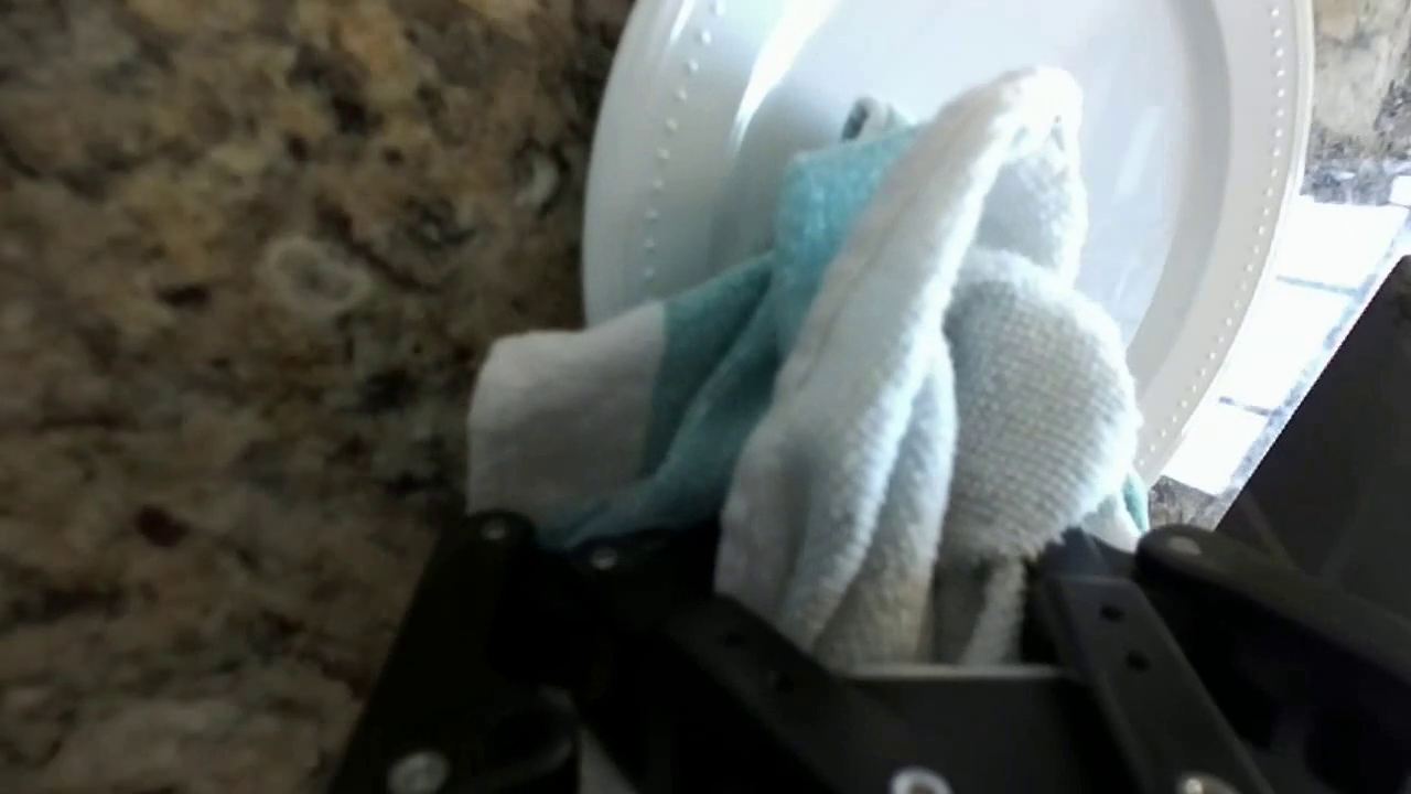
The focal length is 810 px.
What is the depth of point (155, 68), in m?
0.106
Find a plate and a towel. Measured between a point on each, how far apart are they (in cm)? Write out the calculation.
Plate: at (742, 73), depth ~ 13.8 cm
Towel: at (864, 400), depth ~ 10.0 cm
Difference across the image ~ 5.7 cm
Depth difference = 13.8 - 10.0 = 3.8 cm
Distance = sqrt(difference across the image**2 + depth difference**2) = sqrt(5.7**2 + 3.8**2) = 6.9 cm
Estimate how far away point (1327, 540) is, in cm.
59.3
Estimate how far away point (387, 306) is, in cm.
12.8
